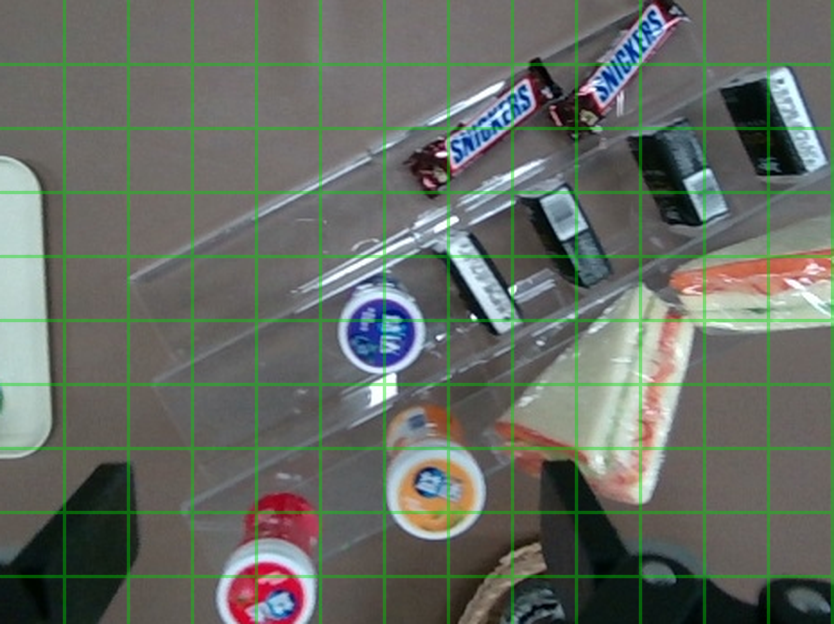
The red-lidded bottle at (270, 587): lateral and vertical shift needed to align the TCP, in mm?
59 millimetres to the left; 179 millimetres down.
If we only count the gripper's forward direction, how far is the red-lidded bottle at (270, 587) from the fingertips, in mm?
214 millimetres.
